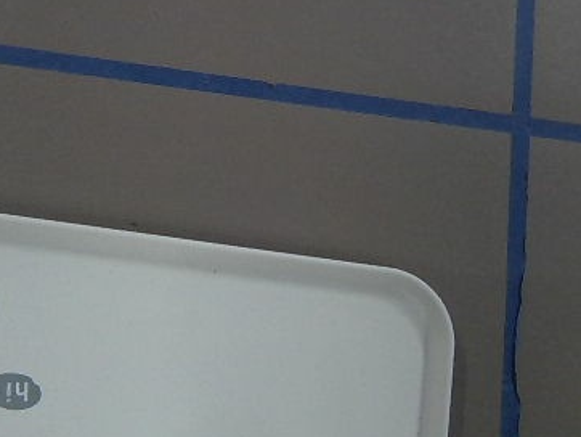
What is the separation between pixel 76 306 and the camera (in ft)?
1.13

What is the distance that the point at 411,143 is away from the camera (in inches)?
15.34

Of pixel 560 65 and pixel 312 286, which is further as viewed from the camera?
pixel 560 65

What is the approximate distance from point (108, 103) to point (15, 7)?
68 mm

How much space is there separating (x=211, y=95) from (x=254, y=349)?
12.9 centimetres

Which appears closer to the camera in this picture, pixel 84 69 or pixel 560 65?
pixel 84 69

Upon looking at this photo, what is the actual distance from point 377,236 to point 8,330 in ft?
0.60

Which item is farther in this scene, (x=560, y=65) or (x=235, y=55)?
(x=560, y=65)

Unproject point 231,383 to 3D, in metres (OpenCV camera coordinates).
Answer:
(-0.028, 0.078, 0.348)

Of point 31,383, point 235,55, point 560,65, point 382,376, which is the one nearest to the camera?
point 31,383

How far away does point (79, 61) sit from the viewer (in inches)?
14.62

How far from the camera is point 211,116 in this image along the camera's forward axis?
37.6 centimetres

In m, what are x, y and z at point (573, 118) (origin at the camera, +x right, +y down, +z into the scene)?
(0.149, -0.053, 0.407)

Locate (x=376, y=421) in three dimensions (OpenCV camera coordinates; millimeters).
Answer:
(41, 97, 355)

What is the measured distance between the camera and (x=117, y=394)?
33.9cm

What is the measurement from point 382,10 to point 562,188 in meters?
0.13

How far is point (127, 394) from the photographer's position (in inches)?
13.39

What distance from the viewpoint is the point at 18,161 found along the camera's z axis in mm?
356

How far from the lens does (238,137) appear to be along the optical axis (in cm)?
37.6

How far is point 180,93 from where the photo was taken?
37.6cm

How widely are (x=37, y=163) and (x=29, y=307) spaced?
2.77 inches

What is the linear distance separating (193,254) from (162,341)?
0.143 ft

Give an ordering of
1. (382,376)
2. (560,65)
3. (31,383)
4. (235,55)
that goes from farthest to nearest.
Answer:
(560,65) > (235,55) > (382,376) > (31,383)
